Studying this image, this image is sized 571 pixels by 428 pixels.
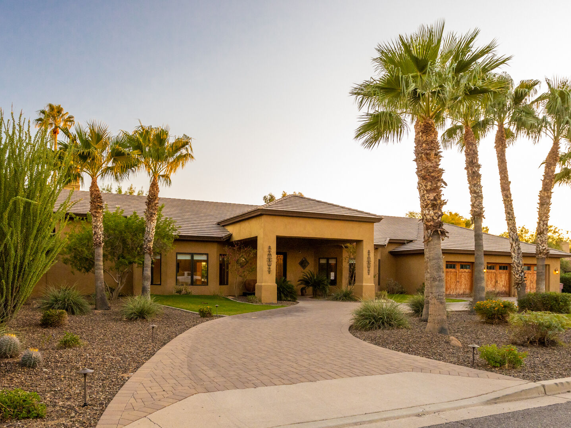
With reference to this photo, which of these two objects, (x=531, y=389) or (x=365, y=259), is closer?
(x=531, y=389)

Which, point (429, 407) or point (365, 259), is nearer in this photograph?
point (429, 407)

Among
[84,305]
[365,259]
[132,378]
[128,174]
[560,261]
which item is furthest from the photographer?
[560,261]

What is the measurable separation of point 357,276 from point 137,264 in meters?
10.5

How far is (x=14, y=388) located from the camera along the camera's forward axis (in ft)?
18.8

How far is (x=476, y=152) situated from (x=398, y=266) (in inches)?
531

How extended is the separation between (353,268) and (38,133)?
17325mm

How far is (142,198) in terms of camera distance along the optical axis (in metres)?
26.5

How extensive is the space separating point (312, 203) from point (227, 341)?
12.6 metres

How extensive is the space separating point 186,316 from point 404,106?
9.31 m

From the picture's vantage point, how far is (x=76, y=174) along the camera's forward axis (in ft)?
51.4

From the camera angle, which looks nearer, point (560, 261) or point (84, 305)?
point (84, 305)

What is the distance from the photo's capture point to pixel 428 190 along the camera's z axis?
11.3m

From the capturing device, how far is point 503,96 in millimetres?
15298

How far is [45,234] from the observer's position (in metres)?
9.94

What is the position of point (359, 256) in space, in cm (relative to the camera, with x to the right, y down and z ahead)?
(371, 212, 2198)

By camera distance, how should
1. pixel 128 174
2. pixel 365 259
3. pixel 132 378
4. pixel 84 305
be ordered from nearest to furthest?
1. pixel 132 378
2. pixel 84 305
3. pixel 128 174
4. pixel 365 259

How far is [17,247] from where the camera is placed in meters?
9.49

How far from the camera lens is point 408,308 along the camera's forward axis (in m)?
16.5

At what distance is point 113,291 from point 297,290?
983 cm

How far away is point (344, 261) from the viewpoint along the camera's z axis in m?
23.3

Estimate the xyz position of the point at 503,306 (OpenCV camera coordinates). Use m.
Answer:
(6.31, 2.68, 12.67)

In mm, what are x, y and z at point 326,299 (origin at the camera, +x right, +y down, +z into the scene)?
(2148, 4415, 22696)
